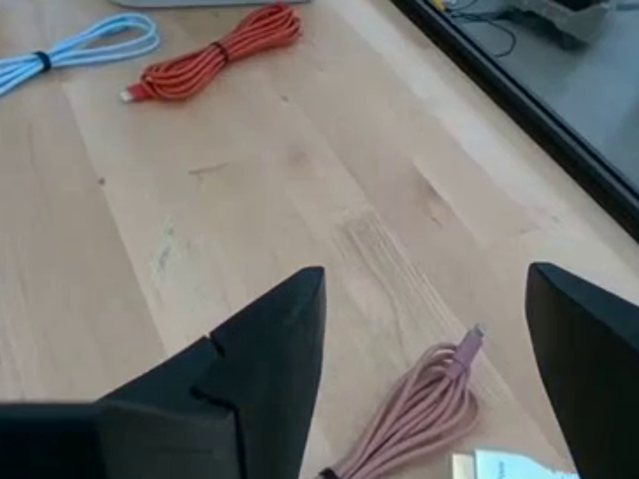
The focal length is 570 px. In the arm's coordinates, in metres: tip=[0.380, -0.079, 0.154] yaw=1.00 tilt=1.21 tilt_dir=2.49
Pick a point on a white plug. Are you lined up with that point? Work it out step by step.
White plug: at (497, 476)
Spot straight below the gripper: below the picture
Error right in the picture ≈ 0.073 m
Error up in the picture ≈ 0.025 m
Picture right, in the arm's axes = (cos(yaw), sin(yaw)) = (cos(1.00), sin(1.00)) = (0.540, 0.841)
Picture up, in the arm's axes = (-sin(yaw), cos(yaw)) = (-0.841, 0.540)
Move = error right × picture right + error up × picture up = 0.073 × (0.540, 0.841) + 0.025 × (-0.841, 0.540) = (0.018, 0.075) m
Target = tip + move = (0.380, -0.079) + (0.018, 0.075) = (0.398, -0.004) m
Length of the move = √(0.018² + 0.075²) = 0.077 m
Lined up (within 0.02 m)? 0.077 ≥ 0.02, so no
